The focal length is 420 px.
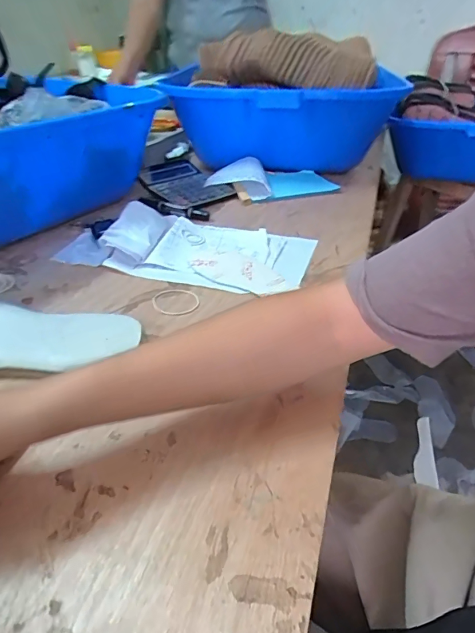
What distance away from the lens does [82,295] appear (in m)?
0.521

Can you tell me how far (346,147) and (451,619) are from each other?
31.75 inches

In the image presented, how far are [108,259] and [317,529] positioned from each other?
0.437 m

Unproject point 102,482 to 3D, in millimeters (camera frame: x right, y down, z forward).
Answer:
(-98, 121, 302)

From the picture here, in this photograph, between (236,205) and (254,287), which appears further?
(236,205)

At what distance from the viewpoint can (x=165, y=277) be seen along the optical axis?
1.815 feet

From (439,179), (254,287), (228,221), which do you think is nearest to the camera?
(254,287)

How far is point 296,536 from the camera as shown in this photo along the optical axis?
0.264 metres

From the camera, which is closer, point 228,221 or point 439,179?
point 228,221

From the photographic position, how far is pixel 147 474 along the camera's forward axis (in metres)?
0.305

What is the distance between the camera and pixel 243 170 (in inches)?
32.76

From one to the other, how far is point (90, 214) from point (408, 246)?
1.843ft

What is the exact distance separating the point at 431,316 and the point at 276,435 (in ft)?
0.489

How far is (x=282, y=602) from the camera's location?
231 mm

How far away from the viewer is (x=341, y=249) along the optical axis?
2.039 ft

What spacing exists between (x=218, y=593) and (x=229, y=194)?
0.682 meters

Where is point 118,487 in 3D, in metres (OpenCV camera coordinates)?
(-0.086, 0.123, 0.298)

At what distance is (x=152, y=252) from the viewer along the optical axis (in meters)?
0.587

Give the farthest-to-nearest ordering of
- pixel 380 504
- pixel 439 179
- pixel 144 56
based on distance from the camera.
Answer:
pixel 144 56
pixel 439 179
pixel 380 504

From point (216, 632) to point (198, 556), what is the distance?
0.141 feet

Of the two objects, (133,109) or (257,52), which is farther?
(257,52)

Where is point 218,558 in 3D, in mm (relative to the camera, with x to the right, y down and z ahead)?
(-11, 150, 253)

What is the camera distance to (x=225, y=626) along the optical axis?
0.729 ft
